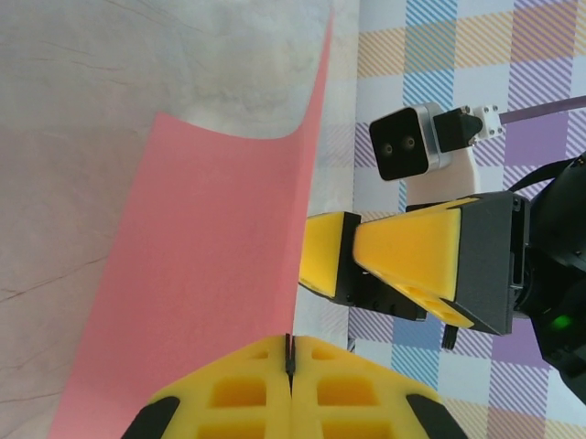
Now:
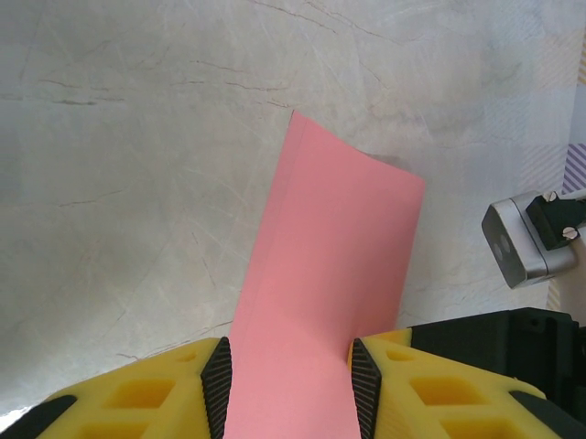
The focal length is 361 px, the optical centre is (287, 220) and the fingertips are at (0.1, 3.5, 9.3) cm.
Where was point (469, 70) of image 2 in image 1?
[273, 61]
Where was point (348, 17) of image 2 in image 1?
[170, 13]
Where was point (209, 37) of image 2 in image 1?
[53, 22]
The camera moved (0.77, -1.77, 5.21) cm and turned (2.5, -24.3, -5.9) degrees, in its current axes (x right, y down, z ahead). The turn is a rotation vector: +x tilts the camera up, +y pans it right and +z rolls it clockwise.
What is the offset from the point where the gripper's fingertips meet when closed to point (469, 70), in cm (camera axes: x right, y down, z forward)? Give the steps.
Same point in image 1: (273, 61)
Lens distortion: small, but the shift is too small to rely on once the turn is undone
Depth ≈ 26.0 cm
Right of the camera ≈ 13.2 cm
Down from the camera ≈ -11.0 cm
From the fingertips = (right, down, depth) − fingertips = (13.2, -11.0, 26.0) − (0.1, 3.5, 9.3) = (13.1, -14.5, 16.7) cm
If I closed now, would that point be between the fingertips? no
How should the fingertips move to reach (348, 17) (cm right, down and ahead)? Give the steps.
Same point in image 1: (170, 13)
Lens distortion: small
Corrected for the turn = (170, 13) rotated by (-2.5, 24.3, 5.9) degrees = (348, 37)
Shift in y = 37 − 17 = 20 px
Pixels from centre = 37 − 220 = -183 px
Depth = (focal length × move down − pixels from centre × move ahead) ÷ shift = (361 × (-1.77) − (-183) × 5.21) ÷ 20 = (-638.97 − (-953.43)) ÷ 20 = 314.46 ÷ 20 = 15.7 cm
Right of the camera = (x − centre x) × depth ÷ focal length = (348 − 287) × 15.7 ÷ 361 = 2.7 cm
Down from the camera = (y − centre y) × depth ÷ focal length = (17 − 220) × 15.7 ÷ 361 = -8.8 cm
From the fingertips = (right, down, depth) − fingertips = (2.7, -8.8, 15.7) − (0.1, 3.5, 9.3) = (2.6, -12.3, 6.4) cm
If I closed now, would that point be between the fingertips? no
